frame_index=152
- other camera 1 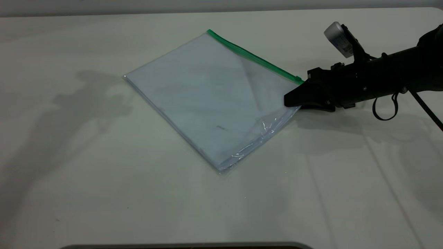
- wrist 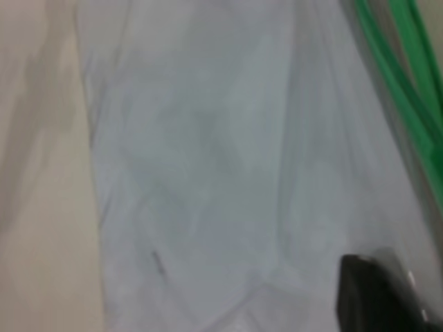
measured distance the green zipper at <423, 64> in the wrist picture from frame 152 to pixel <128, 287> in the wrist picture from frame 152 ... 20.0 cm
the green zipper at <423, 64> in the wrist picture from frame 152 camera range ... 13.9 cm
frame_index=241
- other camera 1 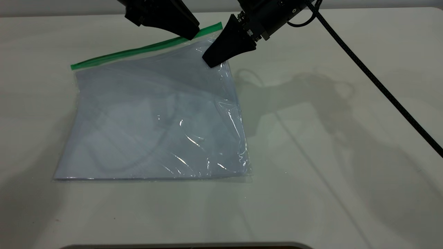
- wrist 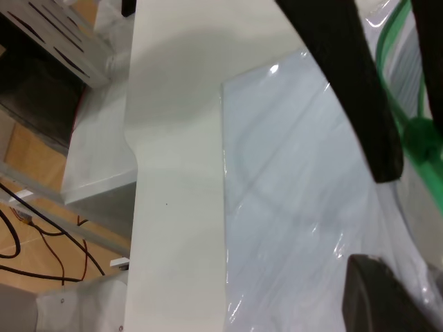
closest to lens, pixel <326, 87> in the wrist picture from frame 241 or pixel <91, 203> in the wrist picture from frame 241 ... pixel <326, 87> in the wrist picture from frame 241
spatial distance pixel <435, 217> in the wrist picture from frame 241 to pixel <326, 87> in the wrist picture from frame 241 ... 13.3 cm
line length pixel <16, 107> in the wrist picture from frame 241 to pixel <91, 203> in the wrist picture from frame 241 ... 30.2 cm
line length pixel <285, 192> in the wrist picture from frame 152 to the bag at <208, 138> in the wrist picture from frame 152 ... 5.7 cm
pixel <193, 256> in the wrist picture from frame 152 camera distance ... 21.5 cm
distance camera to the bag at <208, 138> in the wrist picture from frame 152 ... 21.4 cm
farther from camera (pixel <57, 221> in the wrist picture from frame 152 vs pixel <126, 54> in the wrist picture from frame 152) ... pixel <57, 221> in the wrist picture from frame 152
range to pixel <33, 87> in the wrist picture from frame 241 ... 107.6 cm
